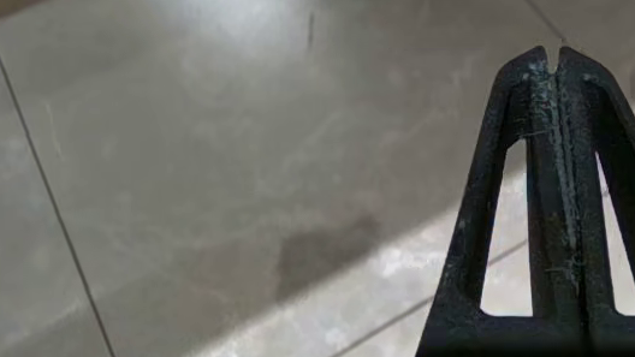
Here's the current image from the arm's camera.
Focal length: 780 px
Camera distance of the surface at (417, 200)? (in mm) ~876mm.
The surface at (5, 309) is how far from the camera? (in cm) ~89.3cm.
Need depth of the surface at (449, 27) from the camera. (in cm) ~99.0cm.
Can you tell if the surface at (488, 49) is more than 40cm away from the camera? Yes.
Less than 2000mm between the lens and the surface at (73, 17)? Yes.
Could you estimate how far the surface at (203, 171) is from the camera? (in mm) ~937mm.
